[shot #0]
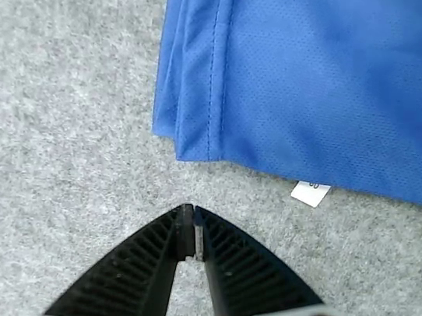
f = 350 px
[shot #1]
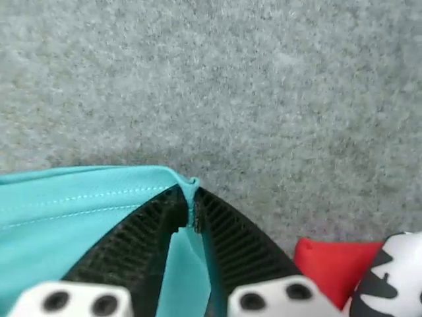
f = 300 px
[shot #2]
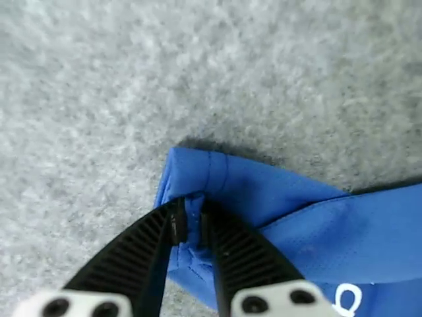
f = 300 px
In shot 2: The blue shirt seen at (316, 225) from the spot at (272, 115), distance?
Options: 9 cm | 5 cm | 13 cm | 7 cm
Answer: 5 cm
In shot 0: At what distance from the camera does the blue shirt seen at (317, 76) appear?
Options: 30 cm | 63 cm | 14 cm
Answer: 14 cm
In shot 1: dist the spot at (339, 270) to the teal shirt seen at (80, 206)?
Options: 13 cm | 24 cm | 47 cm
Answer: 13 cm
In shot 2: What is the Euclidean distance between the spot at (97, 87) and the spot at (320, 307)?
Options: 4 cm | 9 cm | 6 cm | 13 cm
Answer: 9 cm
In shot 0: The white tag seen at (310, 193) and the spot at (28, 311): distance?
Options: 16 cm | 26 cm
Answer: 16 cm
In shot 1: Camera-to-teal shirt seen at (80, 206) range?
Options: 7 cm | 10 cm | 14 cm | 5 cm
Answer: 14 cm
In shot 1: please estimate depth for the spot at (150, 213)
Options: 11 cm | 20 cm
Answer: 11 cm
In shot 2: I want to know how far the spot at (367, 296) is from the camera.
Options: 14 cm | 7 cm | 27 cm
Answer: 14 cm
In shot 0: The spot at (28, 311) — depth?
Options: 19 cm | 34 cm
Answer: 19 cm
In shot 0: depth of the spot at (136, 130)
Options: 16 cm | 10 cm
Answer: 16 cm
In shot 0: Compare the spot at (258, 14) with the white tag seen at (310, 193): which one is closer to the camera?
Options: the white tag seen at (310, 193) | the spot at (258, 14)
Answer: the spot at (258, 14)
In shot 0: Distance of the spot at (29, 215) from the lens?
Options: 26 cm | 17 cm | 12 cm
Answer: 17 cm
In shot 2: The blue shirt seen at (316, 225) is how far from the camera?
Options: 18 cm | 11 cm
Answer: 11 cm
